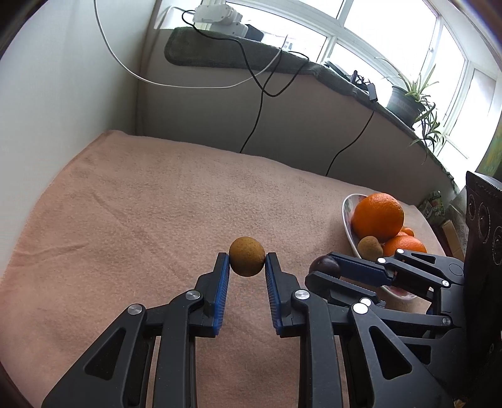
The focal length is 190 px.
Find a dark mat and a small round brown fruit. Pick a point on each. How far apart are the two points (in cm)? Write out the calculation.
Dark mat: at (220, 52), depth ≈ 28.0 cm
Small round brown fruit: at (246, 256), depth ≈ 11.7 cm
Difference in the image plane ≈ 33.7 cm
Depth difference = 28.0 - 11.7 = 16.3 cm
Distance = sqrt(difference in the image plane^2 + depth difference^2) = sqrt(33.7^2 + 16.3^2) = 37.4 cm
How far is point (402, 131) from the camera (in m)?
0.411
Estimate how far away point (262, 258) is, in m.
0.121
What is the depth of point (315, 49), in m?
0.835
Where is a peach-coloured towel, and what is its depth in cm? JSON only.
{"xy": [141, 213], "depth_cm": 16.6}
